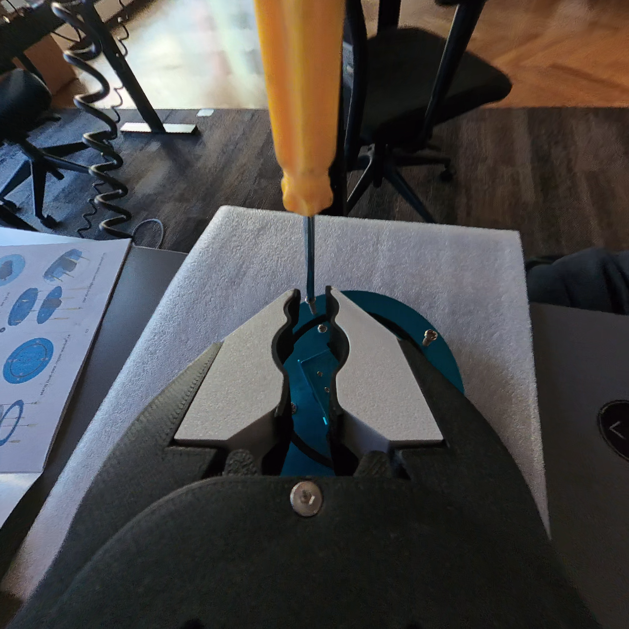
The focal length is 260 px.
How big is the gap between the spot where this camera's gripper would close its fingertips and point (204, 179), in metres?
1.617

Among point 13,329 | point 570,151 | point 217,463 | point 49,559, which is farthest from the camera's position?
point 570,151

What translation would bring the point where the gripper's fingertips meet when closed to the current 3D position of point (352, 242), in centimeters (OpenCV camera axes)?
(3.4, -4.9, 7.8)

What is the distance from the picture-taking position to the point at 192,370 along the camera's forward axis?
0.275 ft

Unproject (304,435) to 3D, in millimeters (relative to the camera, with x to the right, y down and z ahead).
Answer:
(-5, 64, 140)

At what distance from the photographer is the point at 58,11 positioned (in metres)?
0.308

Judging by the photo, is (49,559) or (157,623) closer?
(157,623)

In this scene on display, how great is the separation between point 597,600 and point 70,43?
4.416 metres

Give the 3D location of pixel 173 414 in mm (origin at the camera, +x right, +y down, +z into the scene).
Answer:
(-38, 27, 70)

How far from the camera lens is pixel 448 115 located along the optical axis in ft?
2.424

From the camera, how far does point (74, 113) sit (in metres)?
2.020

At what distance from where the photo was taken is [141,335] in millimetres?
219

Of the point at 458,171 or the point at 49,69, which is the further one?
the point at 49,69

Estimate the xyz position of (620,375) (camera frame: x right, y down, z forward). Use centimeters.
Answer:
(18.5, 3.7, 15.9)

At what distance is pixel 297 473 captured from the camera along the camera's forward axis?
0.132 metres

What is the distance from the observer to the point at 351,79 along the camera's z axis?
25.57 inches

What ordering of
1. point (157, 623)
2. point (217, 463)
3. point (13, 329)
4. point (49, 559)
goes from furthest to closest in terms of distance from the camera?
point (13, 329) → point (49, 559) → point (217, 463) → point (157, 623)

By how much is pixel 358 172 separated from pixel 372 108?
1.835 ft

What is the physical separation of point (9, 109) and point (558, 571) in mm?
1967

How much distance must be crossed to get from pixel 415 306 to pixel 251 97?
225.1cm

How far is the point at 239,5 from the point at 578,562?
426.3cm

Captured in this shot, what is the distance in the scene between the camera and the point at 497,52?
1.694 m

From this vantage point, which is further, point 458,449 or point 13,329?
point 13,329

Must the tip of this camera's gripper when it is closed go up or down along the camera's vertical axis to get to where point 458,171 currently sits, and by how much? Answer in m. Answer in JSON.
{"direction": "up", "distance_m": 0.661}

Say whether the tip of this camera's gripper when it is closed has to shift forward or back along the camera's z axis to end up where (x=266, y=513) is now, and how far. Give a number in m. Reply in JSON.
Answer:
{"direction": "back", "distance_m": 0.105}

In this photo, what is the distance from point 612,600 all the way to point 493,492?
0.491 feet

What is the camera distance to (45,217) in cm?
138.8
